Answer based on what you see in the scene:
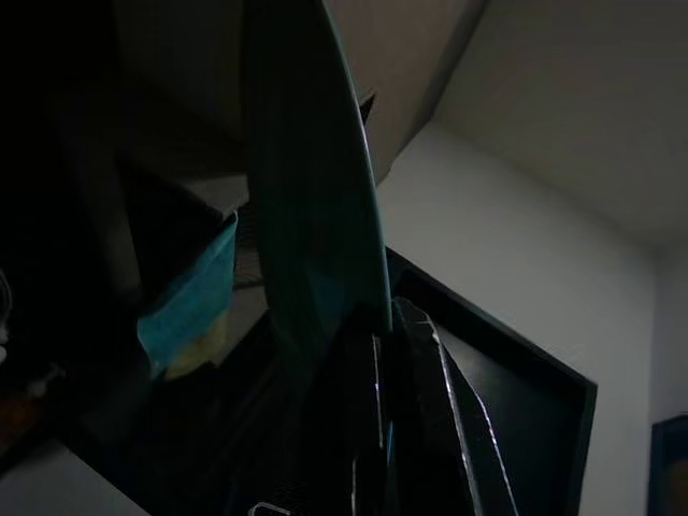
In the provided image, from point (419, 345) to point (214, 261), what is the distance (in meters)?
0.726

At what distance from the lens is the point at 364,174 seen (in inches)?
3.62

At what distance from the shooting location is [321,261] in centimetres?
14.1

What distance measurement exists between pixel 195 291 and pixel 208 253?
0.276 feet

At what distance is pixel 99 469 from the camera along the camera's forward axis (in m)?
0.887

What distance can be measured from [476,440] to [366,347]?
0.084 feet

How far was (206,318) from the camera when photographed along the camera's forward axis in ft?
2.866

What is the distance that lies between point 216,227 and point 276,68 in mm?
646

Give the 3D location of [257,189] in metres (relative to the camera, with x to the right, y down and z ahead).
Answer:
(-0.039, -0.027, 0.184)

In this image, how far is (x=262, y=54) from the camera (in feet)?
0.465

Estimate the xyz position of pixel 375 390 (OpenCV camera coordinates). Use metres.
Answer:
(0.004, 0.024, 0.075)

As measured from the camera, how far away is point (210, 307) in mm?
859

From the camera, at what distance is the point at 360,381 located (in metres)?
0.077

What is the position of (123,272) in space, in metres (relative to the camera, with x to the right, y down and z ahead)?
(-0.450, 0.038, 0.859)

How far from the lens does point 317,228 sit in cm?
13.8

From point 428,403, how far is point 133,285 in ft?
3.036

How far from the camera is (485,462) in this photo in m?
0.065
